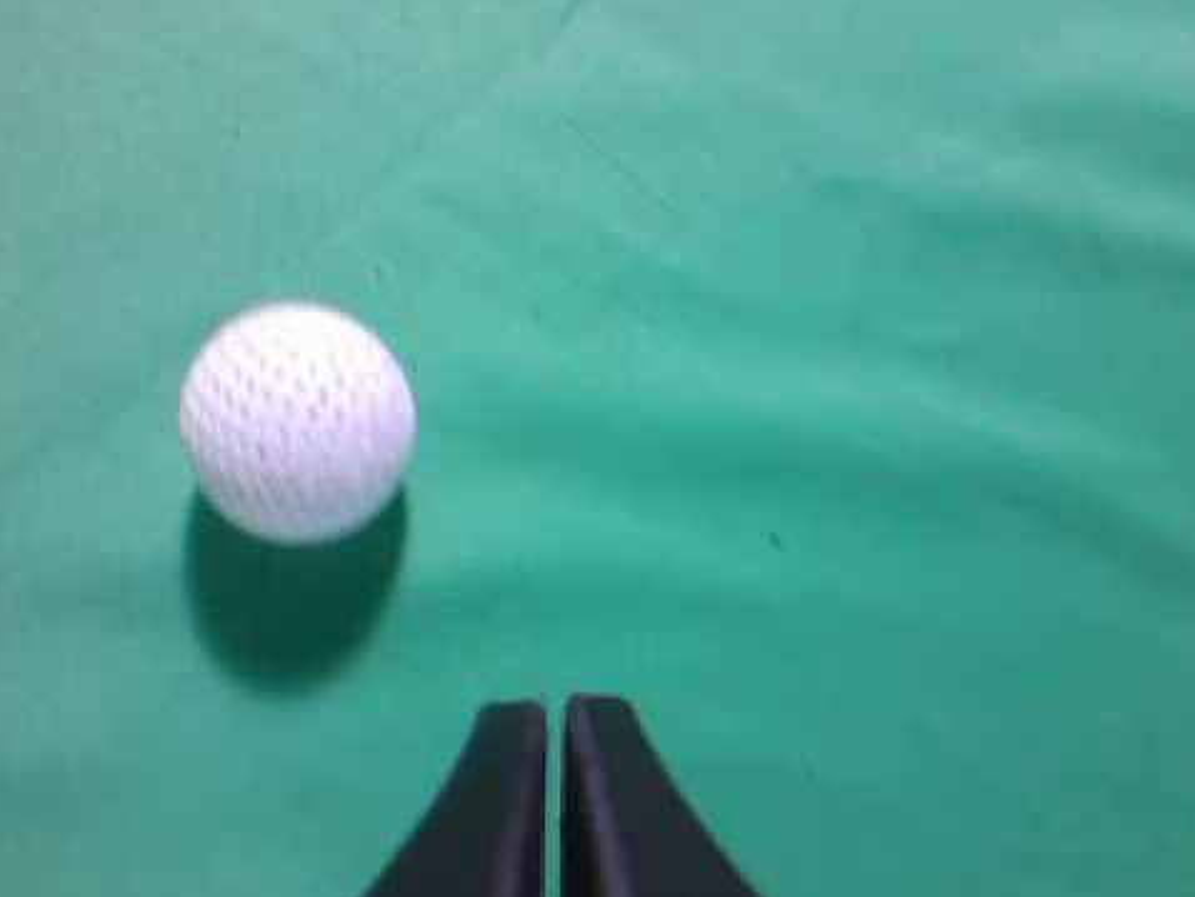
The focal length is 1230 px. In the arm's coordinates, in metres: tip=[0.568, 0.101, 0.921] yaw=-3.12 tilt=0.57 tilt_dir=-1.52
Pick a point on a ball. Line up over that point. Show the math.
Ball: at (298, 411)
Where the gripper would land: (564, 758)
Offset right in the image: about -0.043 m
Offset up in the image: about 0.055 m
Image right, in the arm's axes = (cos(yaw), sin(yaw)) = (cos(-3.12), sin(-3.12)) = (-1.000, -0.022)
Image up, in the arm's axes = (-sin(yaw), cos(yaw)) = (0.022, -1.000)
Move = offset right * image right + offset up * image up = -0.043 * (-1.000, -0.022) + 0.055 * (0.022, -1.000) = (0.044, -0.054) m
Goal = tip + move = (0.568, 0.101) + (0.044, -0.054) = (0.612, 0.047) m
Distance to move = sqrt(0.044^2 + (-0.054)^2) = 0.070 m
Lined up already (within 0.02 m)? 0.070 >= 0.02, so no
